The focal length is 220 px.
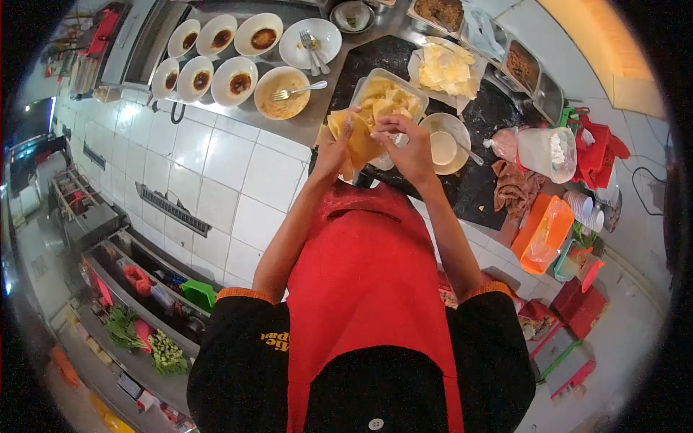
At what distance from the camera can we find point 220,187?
154.3 cm

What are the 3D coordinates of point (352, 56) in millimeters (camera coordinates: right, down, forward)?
(29, -451, 506)

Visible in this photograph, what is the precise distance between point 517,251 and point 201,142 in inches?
82.73

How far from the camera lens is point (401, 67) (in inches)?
20.10

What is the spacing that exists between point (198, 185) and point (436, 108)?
1747 millimetres

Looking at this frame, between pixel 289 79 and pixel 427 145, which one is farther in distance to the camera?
pixel 289 79

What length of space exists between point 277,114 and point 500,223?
2.697 feet

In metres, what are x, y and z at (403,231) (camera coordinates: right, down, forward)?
(0.125, 0.027, 0.438)

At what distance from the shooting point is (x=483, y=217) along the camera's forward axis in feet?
2.166

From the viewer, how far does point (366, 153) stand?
1.418 ft

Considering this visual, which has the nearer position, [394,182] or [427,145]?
[427,145]

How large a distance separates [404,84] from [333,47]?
22.3cm

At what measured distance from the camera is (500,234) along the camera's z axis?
2.253 feet

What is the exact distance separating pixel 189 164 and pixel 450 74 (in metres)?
1.839

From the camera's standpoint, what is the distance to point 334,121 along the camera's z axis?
0.383 metres

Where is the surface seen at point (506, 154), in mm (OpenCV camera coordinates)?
(515, -198, 539)

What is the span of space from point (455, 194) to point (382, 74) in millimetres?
421

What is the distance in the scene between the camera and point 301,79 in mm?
510

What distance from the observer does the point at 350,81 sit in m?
0.532

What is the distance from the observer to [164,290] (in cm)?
141.9
